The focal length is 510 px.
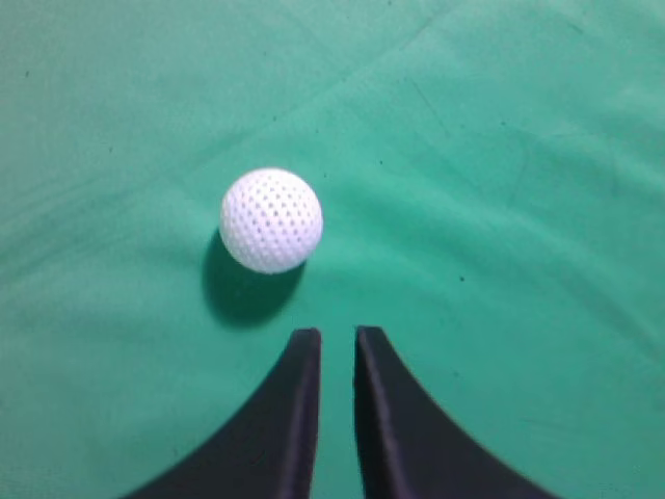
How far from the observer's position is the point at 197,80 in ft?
0.722

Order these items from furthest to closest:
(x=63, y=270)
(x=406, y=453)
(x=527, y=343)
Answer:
(x=527, y=343) > (x=63, y=270) > (x=406, y=453)

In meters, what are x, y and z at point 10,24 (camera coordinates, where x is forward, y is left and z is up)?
(0.212, 0.132, 0.085)

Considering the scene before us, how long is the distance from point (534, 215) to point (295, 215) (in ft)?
0.389

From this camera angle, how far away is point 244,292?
0.219 meters

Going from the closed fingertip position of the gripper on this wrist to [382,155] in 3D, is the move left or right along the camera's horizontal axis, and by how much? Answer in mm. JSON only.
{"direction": "right", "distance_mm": 20}

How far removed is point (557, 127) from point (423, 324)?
111mm

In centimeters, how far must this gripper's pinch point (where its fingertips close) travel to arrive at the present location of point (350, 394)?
11.0

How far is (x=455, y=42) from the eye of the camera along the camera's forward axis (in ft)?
0.771

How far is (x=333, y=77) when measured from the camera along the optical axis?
22.7 centimetres

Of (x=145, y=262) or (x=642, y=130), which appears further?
(x=642, y=130)

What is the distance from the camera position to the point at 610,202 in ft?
0.792

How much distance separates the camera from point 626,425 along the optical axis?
0.786 ft

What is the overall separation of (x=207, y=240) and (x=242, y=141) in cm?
4.5

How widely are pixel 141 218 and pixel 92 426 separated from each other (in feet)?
0.284

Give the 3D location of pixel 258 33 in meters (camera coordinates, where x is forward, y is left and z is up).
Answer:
(0.224, 0.033, 0.086)

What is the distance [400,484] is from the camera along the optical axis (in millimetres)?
63

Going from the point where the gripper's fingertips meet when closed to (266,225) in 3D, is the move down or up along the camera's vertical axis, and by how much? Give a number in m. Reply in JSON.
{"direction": "up", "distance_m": 0.034}

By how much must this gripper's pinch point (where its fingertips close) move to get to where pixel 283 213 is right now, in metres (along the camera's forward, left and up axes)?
(0.062, 0.020, 0.038)

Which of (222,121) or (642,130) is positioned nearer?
(222,121)

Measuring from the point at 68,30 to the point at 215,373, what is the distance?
0.156 meters

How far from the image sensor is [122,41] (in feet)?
0.712

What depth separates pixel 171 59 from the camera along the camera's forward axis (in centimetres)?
21.9

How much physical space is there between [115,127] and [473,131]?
0.512 feet

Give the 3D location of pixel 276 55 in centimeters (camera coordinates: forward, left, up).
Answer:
(22.5, 2.5, 7.7)

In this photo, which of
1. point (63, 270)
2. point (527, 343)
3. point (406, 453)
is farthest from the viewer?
point (527, 343)

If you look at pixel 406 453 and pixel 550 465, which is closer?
pixel 406 453
